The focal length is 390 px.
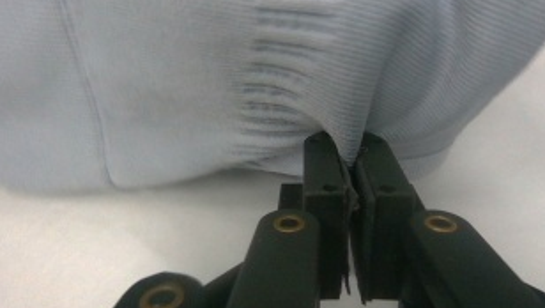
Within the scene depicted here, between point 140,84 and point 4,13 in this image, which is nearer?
point 140,84

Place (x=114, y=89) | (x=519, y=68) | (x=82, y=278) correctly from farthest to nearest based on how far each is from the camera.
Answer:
(x=82, y=278), (x=114, y=89), (x=519, y=68)

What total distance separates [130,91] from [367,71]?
6.5 cm

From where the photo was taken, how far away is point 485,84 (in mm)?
88

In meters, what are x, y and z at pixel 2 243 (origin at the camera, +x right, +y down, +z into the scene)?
(-0.101, 0.034, 0.153)

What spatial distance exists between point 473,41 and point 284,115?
0.161 feet

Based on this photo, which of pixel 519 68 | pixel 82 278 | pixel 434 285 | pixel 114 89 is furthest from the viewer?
pixel 82 278

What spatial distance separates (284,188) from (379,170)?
2.7 centimetres

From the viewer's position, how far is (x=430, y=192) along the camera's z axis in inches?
5.89

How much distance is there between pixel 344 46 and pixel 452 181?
0.097m

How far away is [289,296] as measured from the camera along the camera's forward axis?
5.5cm

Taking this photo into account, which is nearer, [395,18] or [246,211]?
[395,18]

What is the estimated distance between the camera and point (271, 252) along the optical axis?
6.5cm

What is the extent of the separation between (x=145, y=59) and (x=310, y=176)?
51mm

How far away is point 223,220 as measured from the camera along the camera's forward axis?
0.497ft

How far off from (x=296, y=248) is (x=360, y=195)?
25 millimetres

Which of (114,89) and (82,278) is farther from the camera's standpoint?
(82,278)

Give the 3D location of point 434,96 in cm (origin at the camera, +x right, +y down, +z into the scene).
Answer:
(4.1, -1.4, 9.3)

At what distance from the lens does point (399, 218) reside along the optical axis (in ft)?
0.250

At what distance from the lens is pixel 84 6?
9.7cm

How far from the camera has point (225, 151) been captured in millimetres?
118

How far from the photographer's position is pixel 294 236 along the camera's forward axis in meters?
0.069

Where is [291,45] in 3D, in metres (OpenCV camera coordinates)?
(0.004, -0.025, 0.086)
